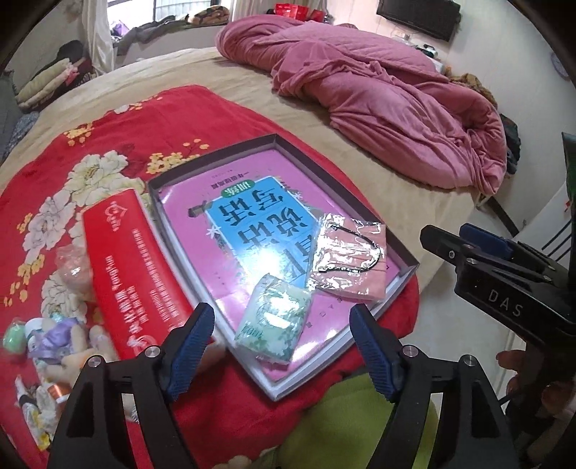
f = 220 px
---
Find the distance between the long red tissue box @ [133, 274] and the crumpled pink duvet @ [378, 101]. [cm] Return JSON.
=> {"result_cm": 48.9}
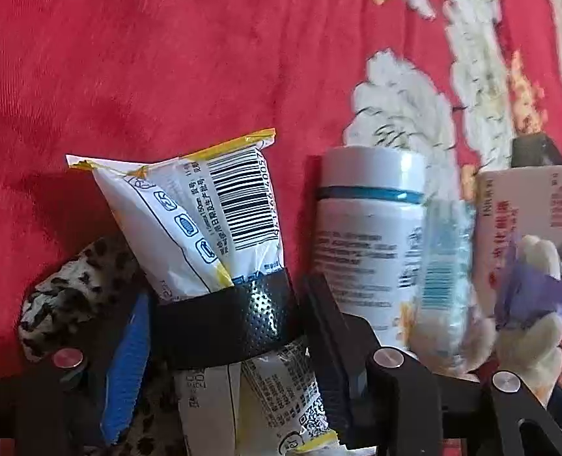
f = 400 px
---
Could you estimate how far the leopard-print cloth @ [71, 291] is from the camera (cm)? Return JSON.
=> {"result_cm": 10.8}
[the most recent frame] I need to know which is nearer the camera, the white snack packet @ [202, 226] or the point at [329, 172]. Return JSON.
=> {"result": "white snack packet @ [202, 226]"}
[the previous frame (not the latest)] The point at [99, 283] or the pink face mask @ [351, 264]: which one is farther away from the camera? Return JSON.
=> {"result": "pink face mask @ [351, 264]"}
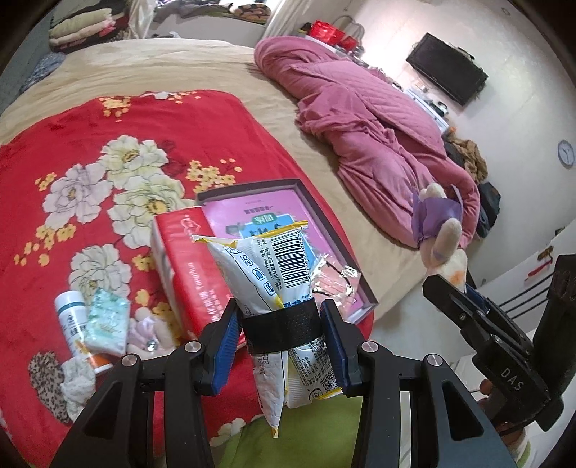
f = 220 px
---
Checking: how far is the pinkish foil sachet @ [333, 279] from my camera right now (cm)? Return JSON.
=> {"result_cm": 37.5}
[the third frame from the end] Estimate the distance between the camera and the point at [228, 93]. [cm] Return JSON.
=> {"result_cm": 52.4}
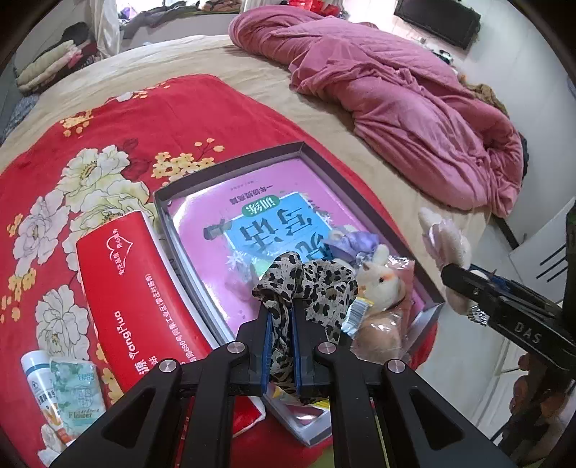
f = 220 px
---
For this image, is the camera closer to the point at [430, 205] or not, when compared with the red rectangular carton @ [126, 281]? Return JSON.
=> {"result": false}
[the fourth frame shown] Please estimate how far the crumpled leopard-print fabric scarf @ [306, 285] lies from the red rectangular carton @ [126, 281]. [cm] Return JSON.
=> {"result_cm": 11.6}
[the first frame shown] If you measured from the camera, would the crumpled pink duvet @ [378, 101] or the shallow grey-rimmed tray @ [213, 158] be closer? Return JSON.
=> {"result": "shallow grey-rimmed tray"}
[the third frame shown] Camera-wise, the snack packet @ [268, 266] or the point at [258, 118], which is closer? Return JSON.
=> {"result": "snack packet @ [268, 266]"}
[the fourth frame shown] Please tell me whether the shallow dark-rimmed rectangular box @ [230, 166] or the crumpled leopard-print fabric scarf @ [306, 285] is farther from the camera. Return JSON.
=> {"result": "shallow dark-rimmed rectangular box"}
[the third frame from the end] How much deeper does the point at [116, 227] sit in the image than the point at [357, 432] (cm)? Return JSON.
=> {"result_cm": 5.3}
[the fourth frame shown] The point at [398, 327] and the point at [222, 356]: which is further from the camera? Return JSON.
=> {"result": "point at [398, 327]"}
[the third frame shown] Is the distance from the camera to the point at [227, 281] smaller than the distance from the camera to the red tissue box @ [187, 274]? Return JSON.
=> {"result": true}
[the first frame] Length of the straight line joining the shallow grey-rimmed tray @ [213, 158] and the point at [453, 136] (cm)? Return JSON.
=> {"result_cm": 59.1}
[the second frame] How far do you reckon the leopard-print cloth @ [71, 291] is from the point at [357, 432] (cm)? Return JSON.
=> {"result_cm": 8.9}
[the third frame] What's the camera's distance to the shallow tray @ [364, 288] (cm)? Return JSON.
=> {"result_cm": 39.1}
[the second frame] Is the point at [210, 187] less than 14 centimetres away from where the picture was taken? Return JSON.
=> {"result": true}
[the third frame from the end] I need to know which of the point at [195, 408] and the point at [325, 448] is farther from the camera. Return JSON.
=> {"result": "point at [325, 448]"}
